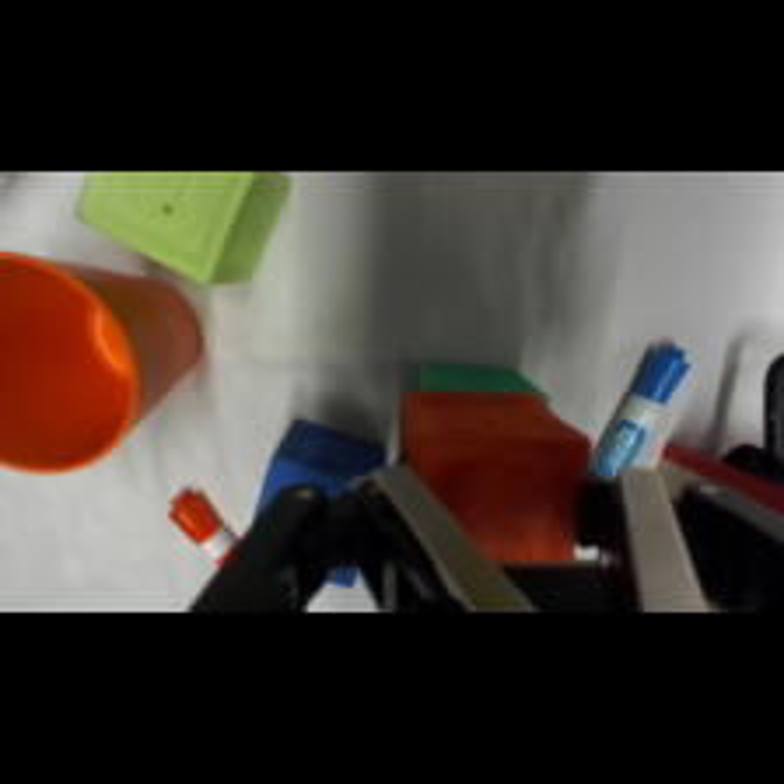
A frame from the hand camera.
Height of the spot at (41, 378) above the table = 4 cm
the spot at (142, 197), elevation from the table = 5 cm
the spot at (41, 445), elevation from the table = 7 cm
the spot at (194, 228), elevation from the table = 5 cm
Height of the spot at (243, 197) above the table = 5 cm
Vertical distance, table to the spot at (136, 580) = 0 cm
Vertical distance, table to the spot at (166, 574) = 0 cm
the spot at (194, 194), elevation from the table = 5 cm
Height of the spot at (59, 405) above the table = 4 cm
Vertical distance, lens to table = 23 cm
